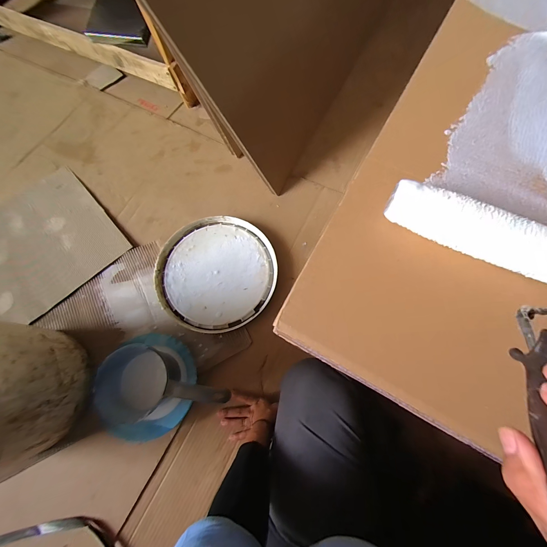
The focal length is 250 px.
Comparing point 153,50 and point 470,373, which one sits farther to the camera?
point 153,50

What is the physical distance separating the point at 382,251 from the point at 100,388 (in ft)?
1.854

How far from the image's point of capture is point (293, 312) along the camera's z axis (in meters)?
0.318

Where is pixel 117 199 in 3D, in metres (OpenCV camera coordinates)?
(-0.457, -0.216, 0.734)

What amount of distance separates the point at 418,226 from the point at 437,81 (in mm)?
297

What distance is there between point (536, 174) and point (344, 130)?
61.7cm

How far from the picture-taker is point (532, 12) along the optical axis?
1.589 ft

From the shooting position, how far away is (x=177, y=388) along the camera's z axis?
20.09 inches

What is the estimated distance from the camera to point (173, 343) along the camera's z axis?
1.996 feet

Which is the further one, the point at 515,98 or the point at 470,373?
the point at 515,98

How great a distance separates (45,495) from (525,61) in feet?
3.992

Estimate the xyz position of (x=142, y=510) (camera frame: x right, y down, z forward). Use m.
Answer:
(-0.266, 0.480, 0.508)

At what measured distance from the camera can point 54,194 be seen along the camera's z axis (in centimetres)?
73.4

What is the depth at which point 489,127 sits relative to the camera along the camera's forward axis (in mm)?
394

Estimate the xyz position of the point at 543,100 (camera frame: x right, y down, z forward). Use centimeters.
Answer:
(43.8, -28.0, 40.6)

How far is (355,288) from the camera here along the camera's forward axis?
337mm

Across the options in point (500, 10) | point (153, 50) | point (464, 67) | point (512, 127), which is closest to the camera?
point (512, 127)

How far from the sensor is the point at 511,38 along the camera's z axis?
456 millimetres

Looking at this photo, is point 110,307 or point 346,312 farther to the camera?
point 110,307

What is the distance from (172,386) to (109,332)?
254 mm

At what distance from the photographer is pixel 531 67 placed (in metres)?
0.429

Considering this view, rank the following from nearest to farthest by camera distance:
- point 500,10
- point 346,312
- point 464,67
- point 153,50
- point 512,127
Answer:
point 346,312 < point 512,127 < point 464,67 < point 500,10 < point 153,50

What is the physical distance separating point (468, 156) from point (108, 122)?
98.8cm
